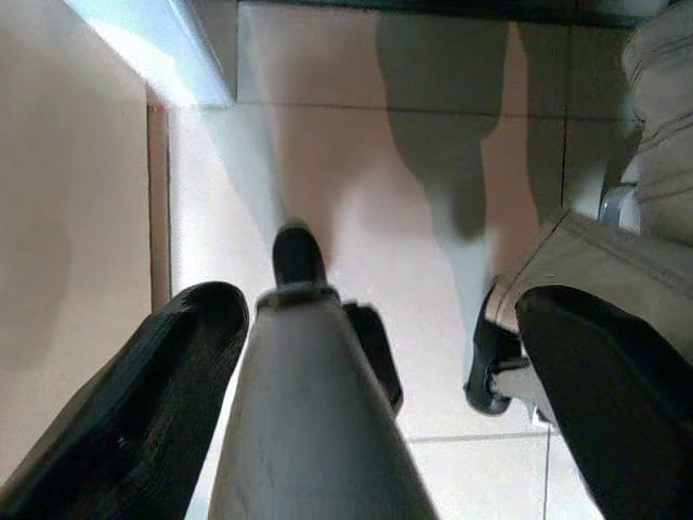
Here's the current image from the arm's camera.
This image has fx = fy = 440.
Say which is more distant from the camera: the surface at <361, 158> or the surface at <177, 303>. surface at <361, 158>
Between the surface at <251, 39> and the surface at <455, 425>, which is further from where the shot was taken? surface at <455, 425>
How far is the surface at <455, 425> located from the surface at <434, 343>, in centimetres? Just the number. 13.0
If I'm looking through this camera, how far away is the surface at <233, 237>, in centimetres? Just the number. 58.8
